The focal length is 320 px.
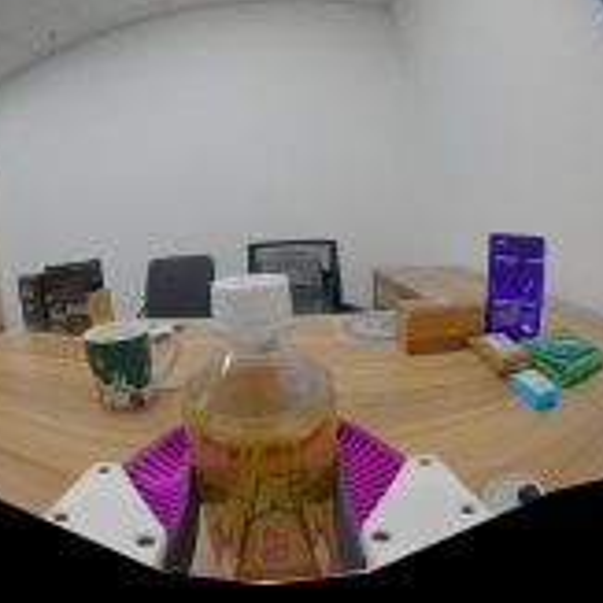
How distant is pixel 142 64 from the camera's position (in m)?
1.491

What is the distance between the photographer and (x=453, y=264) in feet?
5.248

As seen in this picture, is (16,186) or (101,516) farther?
(16,186)

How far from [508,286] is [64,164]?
95.11 inches

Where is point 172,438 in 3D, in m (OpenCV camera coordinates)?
(-0.050, 0.055, 0.112)

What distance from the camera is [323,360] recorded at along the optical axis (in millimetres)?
508

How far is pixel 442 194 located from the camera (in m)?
1.636

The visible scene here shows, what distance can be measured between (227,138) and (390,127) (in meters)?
0.991

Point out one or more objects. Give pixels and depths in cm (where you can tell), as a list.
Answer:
- bottle [264, 434]: 9.0 cm
- brown box [438, 323]: 49.9 cm
- purple box [516, 283]: 49.4 cm
- mug [127, 356]: 32.9 cm
- worktop stand black chairs [294, 264]: 135.7 cm
- green pack [567, 356]

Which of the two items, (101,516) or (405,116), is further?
(405,116)

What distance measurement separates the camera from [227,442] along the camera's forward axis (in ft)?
0.296

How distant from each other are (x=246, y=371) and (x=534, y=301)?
586 mm

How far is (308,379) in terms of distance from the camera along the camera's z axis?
0.339ft

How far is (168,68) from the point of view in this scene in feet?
4.994

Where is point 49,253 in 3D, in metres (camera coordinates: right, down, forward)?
(-1.724, -0.323, 1.714)

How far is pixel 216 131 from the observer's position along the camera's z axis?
1.658 m

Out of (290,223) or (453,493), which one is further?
(290,223)

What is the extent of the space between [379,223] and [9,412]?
1892 mm
